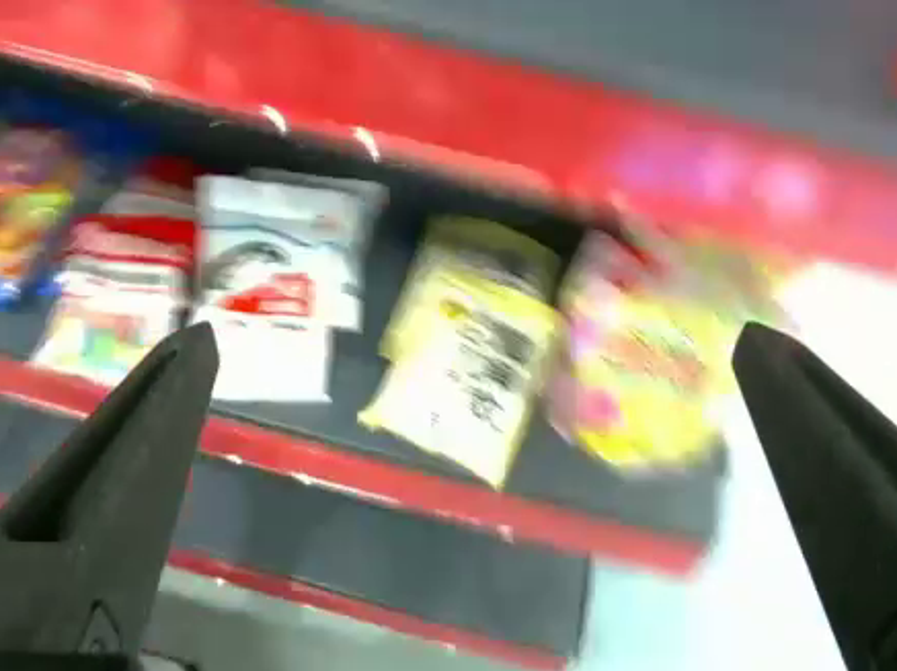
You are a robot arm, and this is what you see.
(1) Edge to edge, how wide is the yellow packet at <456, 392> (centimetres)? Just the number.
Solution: 12.6
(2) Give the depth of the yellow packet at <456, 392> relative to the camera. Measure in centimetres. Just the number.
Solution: 61.8
